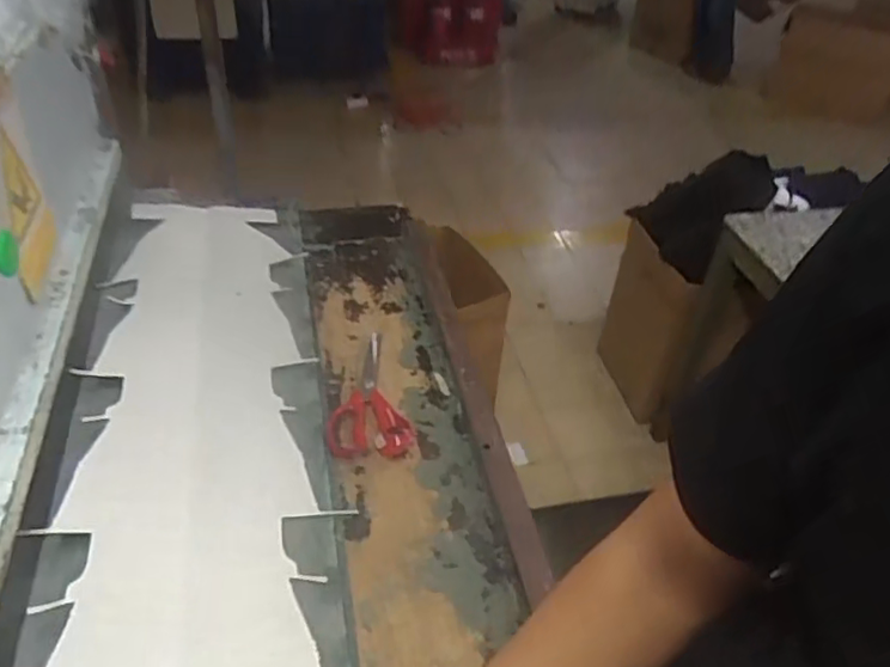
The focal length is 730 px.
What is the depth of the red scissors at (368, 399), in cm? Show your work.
Edge pixels: (378, 333), (378, 452)
Physical span parallel to the image plane ≈ 13.2 cm
Apparent span = 452 − 333 = 119 px
Depth = focal length × physical span / apparent span = 730 × 13.2 / 119 = 81.0 cm
